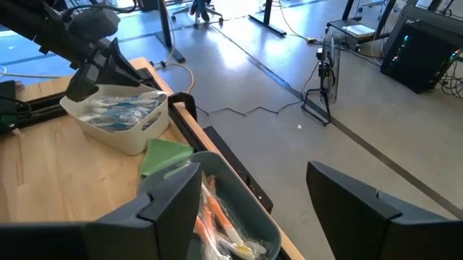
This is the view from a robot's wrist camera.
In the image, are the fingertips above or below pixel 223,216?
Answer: The fingertips appear above pixel 223,216 in the image.
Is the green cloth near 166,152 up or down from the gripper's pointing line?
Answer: Go down.
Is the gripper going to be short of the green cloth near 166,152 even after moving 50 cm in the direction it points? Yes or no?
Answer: no
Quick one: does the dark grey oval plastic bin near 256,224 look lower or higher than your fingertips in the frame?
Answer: The dark grey oval plastic bin near 256,224 is lower in the frame.
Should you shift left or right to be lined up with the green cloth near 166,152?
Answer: Left for the green cloth near 166,152.
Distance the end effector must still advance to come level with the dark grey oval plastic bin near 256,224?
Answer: About 18.2 cm, forward only.
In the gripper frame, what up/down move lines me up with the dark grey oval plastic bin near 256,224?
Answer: It's 19.9 cm down in the gripper's frame.
